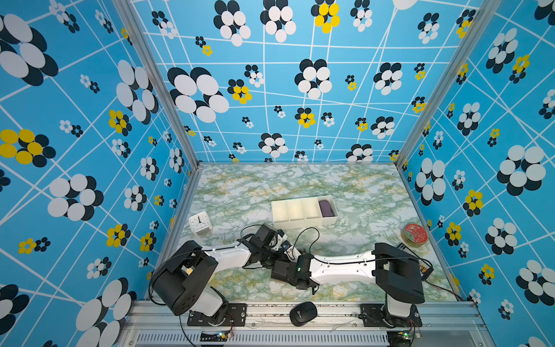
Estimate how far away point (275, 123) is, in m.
1.071
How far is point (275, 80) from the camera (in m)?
0.911
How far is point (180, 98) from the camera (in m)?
0.964
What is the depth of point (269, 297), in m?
0.795
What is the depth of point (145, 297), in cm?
83.9
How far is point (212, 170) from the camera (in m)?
1.195
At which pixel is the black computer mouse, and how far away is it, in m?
(300, 313), 0.732 m
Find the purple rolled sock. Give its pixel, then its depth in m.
(326, 208), 0.970 m
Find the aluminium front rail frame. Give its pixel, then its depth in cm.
(145, 323), 73.8 cm
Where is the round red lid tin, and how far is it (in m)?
(413, 235), 0.903 m
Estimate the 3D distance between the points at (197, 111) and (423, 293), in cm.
106.8
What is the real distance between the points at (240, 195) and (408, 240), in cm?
79.1
